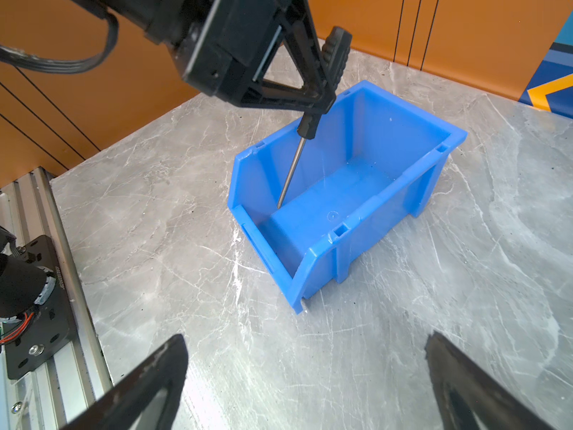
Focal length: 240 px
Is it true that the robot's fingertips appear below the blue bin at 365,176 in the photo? Yes.
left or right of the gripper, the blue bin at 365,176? Looks like right.
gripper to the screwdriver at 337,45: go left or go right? Right, that's it.
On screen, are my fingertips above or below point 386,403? The fingertips appear above point 386,403 in the image.
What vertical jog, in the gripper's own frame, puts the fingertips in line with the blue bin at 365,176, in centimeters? It's 4.2 cm down in the gripper's frame.
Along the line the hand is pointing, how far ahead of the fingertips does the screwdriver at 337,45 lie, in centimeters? Estimated 14.0 cm.
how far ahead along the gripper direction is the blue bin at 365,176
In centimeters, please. About 29.5 cm.
